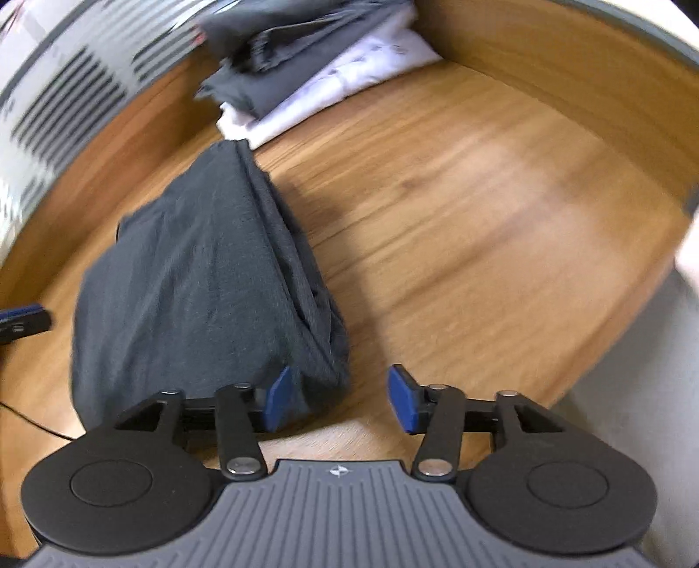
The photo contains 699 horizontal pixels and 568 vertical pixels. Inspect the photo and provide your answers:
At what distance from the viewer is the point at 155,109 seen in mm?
423

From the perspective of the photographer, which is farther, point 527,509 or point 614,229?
point 614,229

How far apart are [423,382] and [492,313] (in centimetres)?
6.4

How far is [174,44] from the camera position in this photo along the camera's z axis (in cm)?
35.9

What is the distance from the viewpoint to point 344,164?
1.003ft

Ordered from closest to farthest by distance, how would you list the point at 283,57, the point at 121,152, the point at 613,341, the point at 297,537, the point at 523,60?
1. the point at 297,537
2. the point at 613,341
3. the point at 523,60
4. the point at 283,57
5. the point at 121,152

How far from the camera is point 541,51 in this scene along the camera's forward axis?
194 millimetres

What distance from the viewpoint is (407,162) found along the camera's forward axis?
0.913ft

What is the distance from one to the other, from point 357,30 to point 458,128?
0.166m

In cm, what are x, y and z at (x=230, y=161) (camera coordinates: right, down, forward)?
(-8.3, -10.5, 23.2)

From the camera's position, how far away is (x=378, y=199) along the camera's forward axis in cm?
27.1

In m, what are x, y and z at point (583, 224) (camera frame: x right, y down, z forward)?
(0.188, -0.054, 0.193)

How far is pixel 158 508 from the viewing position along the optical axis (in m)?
0.042

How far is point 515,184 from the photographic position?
22.8cm

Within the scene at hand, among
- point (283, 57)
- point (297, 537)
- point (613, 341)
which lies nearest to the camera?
point (297, 537)

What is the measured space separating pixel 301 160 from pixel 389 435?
0.934ft

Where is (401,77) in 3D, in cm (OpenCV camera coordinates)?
(8.3, -28.0, 34.8)

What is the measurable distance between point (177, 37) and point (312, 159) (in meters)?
0.353

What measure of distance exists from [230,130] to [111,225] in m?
0.302

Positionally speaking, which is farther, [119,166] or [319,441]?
[119,166]

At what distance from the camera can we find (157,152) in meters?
0.481

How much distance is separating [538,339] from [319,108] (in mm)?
347

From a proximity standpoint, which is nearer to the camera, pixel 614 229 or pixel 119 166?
pixel 614 229
